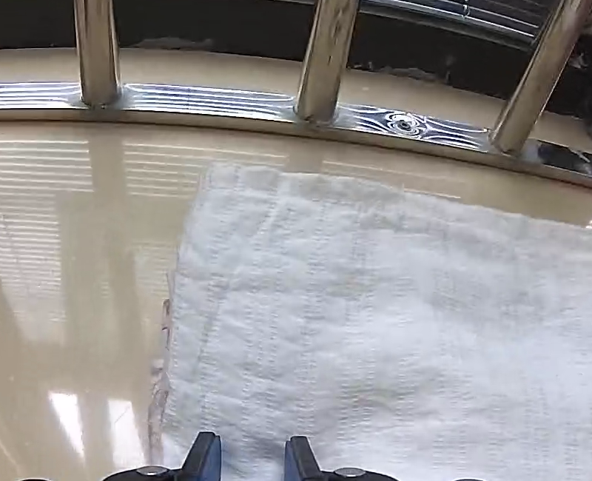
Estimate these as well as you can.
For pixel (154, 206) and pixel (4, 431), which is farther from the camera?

pixel (154, 206)

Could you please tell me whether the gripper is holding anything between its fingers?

No, the gripper's fingers are open with nothing held between them.

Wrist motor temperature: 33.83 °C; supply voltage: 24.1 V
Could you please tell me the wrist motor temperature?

33.83 °C

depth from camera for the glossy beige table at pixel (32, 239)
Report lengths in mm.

255

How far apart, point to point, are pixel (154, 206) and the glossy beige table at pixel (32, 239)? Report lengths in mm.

66

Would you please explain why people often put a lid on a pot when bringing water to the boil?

A lid traps heat and steam, so the water boils sooner and less energy is used.

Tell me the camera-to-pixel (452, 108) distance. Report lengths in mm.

373

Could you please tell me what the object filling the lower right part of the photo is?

It is a white, textured piece of cloth that looks like a towel.

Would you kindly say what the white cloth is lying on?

A glossy beige surface.

